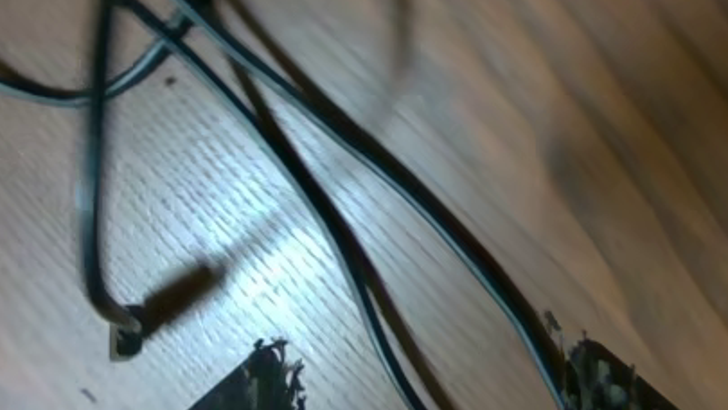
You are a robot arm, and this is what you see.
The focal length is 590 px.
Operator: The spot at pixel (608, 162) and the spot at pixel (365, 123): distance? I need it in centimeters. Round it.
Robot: 7 cm
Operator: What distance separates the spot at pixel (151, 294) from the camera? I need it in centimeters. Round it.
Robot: 20 cm
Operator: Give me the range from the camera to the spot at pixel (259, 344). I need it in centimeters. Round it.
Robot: 20 cm
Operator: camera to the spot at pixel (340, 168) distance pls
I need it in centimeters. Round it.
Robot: 17 cm
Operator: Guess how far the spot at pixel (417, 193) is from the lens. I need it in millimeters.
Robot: 167 mm
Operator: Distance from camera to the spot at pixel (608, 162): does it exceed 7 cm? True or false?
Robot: True
